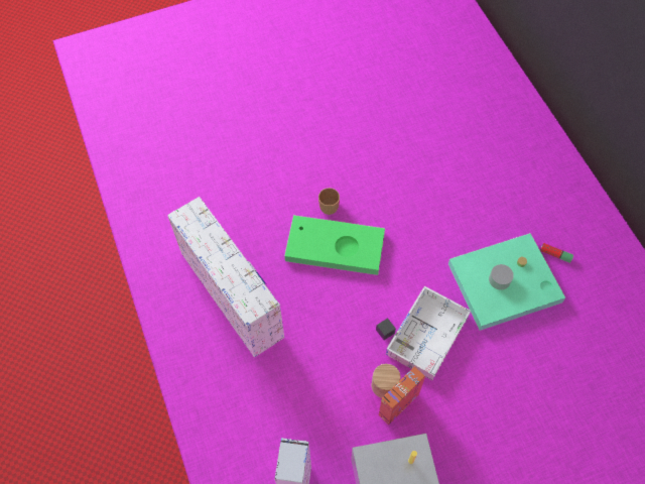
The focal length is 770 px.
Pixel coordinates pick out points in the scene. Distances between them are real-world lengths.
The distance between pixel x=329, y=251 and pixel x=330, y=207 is 77 millimetres.
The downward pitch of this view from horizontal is 62 degrees.
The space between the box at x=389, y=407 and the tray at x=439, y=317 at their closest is 23 millimetres.
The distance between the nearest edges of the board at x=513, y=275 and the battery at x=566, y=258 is 6 millimetres.
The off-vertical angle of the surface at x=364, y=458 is 90 degrees.
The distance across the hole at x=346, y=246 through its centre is 38 millimetres.
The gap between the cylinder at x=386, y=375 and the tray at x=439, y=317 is 23 millimetres.
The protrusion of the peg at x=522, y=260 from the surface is 8 millimetres.
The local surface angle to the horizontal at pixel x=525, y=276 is 0 degrees.
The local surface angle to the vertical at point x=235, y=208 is 90 degrees.
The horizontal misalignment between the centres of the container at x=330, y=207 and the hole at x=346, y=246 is 88 millimetres.
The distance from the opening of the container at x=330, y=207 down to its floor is 28 millimetres.
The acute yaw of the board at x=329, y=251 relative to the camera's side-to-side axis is 10 degrees.
